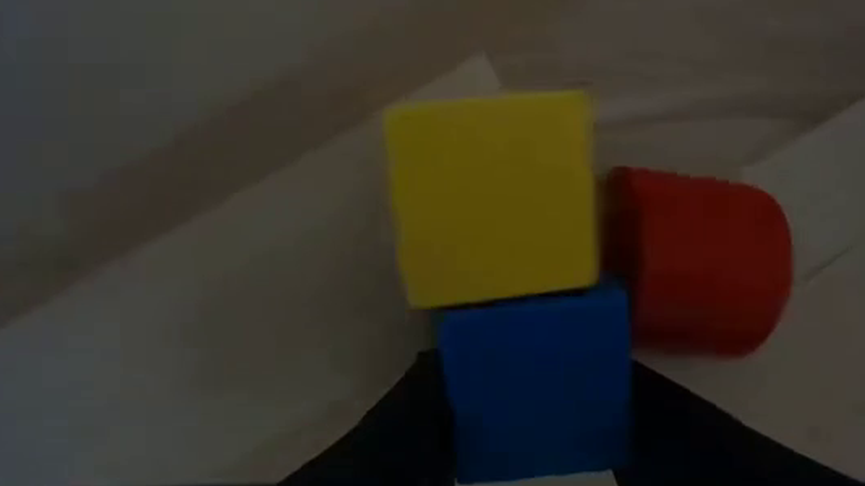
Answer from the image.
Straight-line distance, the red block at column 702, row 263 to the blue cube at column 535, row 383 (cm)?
3.5
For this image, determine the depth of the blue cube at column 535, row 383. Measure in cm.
8.1
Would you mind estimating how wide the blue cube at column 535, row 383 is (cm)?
2.9
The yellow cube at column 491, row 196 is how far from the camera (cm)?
7.5
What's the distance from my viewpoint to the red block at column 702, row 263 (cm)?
8.8
